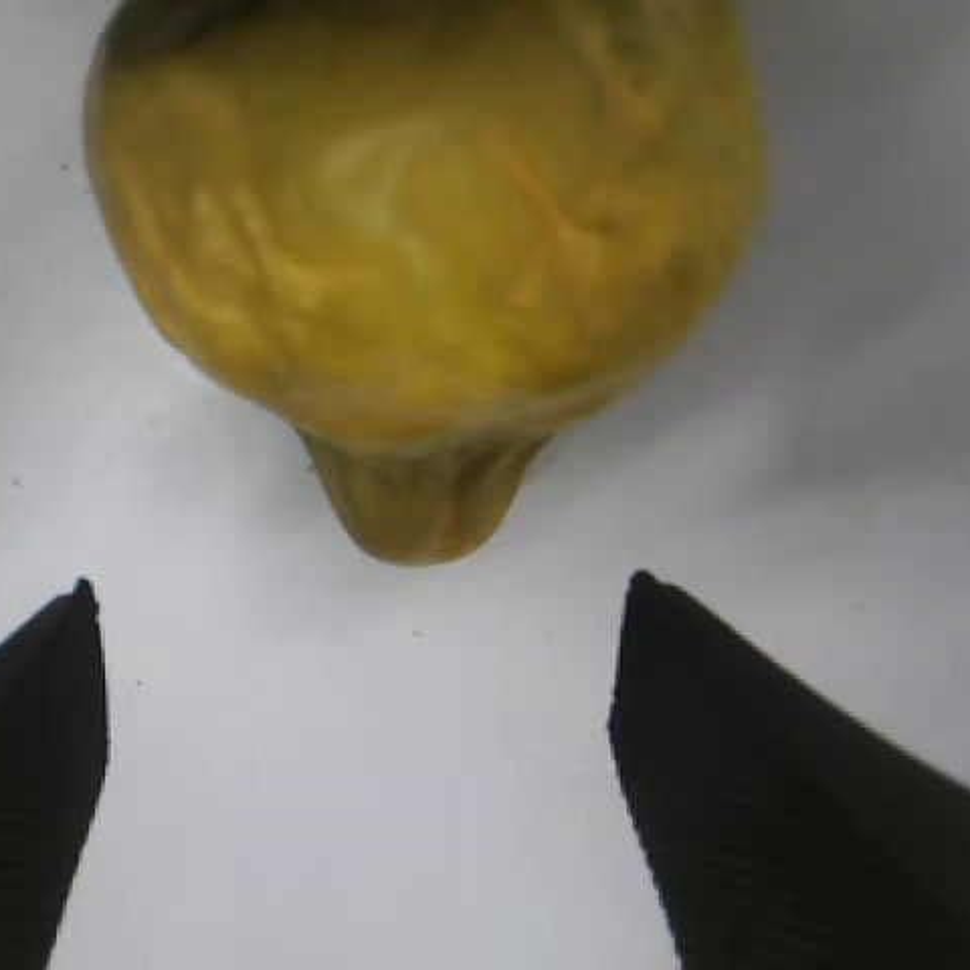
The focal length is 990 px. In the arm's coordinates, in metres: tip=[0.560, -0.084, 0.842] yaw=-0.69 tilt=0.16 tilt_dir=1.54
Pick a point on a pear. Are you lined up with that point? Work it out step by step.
Pear: at (425, 263)
Where the gripper would land: (371, 575)
Error right in the picture: about 0.007 m
Error up in the picture: about 0.048 m
Picture right, in the arm's axes = (cos(yaw), sin(yaw)) = (cos(-0.69), sin(-0.69)) = (0.771, -0.637)
Picture up, in the arm's axes = (-sin(yaw), cos(yaw)) = (0.637, 0.771)
Move = error right * picture right + error up * picture up = 0.007 * (0.771, -0.637) + 0.048 * (0.637, 0.771) = (0.036, 0.033) m
Goal = tip + move = (0.560, -0.084) + (0.036, 0.033) = (0.596, -0.051) m
Distance to move = sqrt(0.036^2 + 0.033^2) = 0.049 m
Lined up (within 0.02 m)? 0.049 >= 0.02, so no
